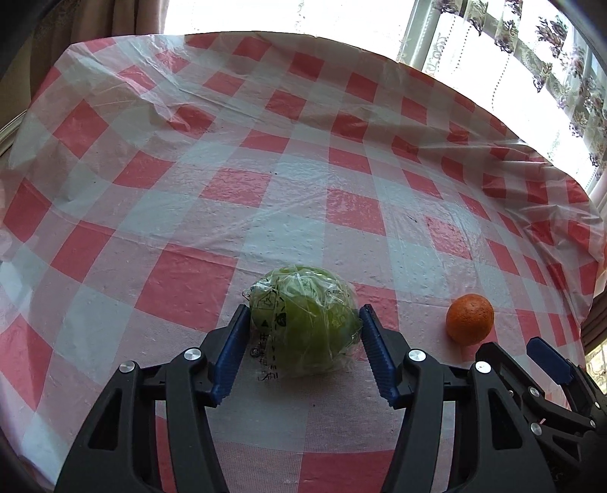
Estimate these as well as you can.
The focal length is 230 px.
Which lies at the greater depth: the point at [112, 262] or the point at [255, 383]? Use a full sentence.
When the point at [112, 262] and the point at [255, 383] are compared by camera distance, the farther is the point at [112, 262].
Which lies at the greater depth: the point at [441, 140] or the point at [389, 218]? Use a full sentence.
When the point at [441, 140] and the point at [389, 218] are compared by camera distance, the farther is the point at [441, 140].
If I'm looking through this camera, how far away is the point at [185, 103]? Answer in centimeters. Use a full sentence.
The point at [185, 103] lies at roughly 25.3 cm from the camera.
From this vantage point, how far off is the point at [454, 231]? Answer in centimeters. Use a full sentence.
The depth at the point at [454, 231] is 23.5 cm.
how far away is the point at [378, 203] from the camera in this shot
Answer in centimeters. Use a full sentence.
The distance between the camera and the point at [378, 203] comes out to 23.2 cm.
